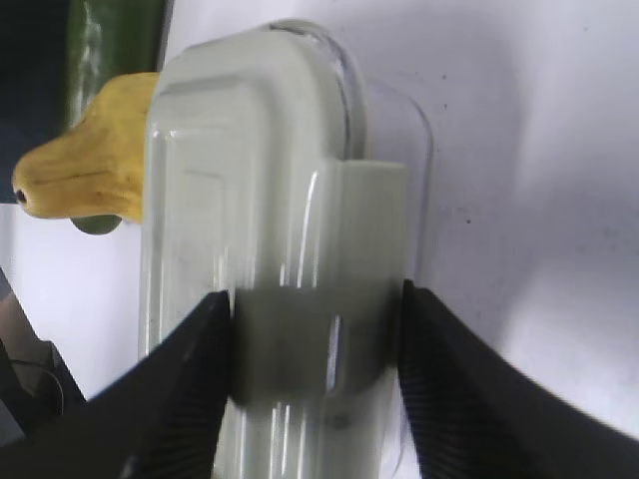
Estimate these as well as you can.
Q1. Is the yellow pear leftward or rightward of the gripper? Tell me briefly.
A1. Left, as far as I can tell.

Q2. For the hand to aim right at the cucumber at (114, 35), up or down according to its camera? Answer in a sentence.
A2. The answer is up.

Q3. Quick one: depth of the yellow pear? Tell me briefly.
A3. Approximately 0.189m.

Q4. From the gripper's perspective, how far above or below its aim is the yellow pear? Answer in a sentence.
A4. You need 0.011m up.

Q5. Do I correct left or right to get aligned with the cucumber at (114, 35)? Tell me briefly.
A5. The cucumber at (114, 35)? left.

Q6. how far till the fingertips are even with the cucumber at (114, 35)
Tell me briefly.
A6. 0.180m.

